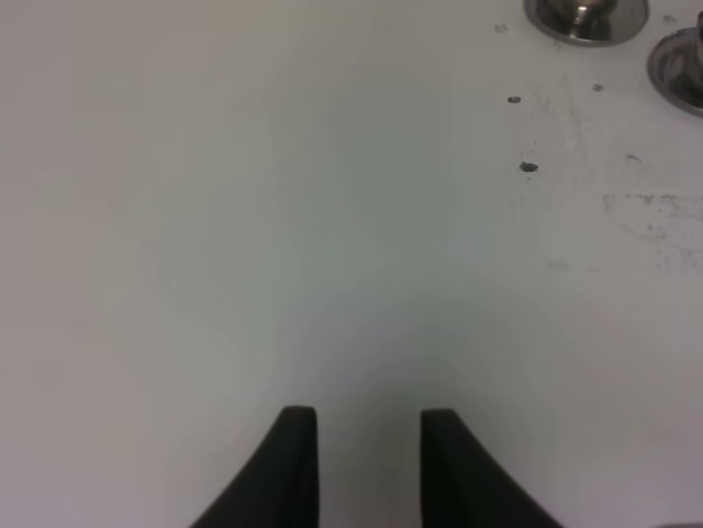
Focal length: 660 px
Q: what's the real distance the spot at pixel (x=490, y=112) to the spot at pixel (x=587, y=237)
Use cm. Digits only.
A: 11.7
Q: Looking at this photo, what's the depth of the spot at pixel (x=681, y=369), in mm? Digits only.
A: 368
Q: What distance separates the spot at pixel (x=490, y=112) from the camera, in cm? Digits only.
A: 47.1
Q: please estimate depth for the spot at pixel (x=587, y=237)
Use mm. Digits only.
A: 415
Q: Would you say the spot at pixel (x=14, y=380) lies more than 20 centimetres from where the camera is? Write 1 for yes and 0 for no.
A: 1
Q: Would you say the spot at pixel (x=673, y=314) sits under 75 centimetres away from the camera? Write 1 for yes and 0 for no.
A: 1
